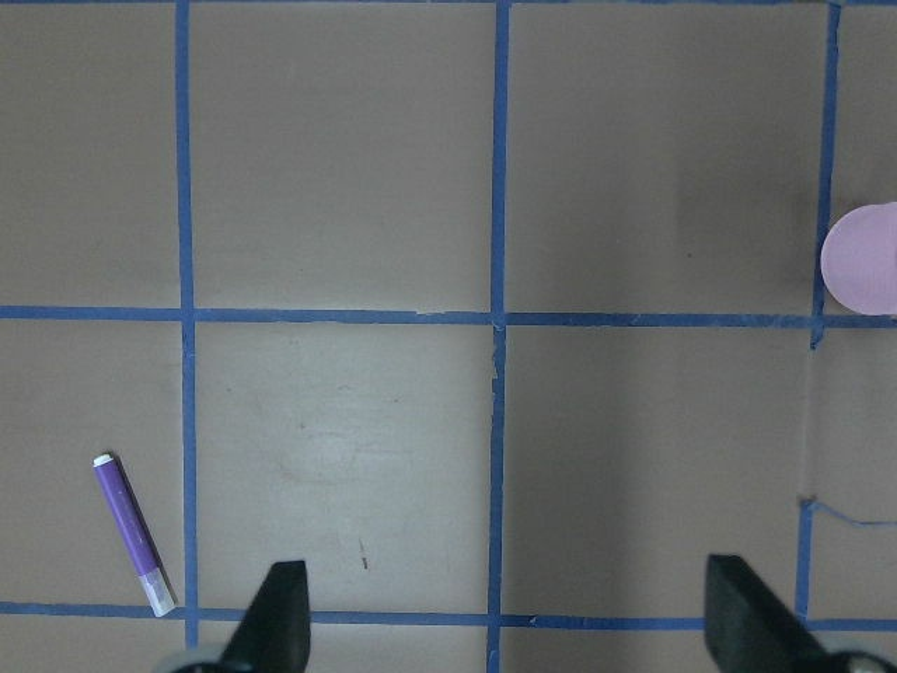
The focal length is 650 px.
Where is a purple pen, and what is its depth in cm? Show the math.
Location: (107, 470)
Endpoints: (101, 454), (167, 611)
Size in pixels = √((167 - 101)² + (611 - 454)²) = 170 px
Physical size ≈ 13.4 cm
Depth = focal length × physical size / size in pixels = 650 × 13.4 / 170 = 51.2 cm
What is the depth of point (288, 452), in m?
0.511
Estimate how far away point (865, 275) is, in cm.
43.7
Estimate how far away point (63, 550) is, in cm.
52.1
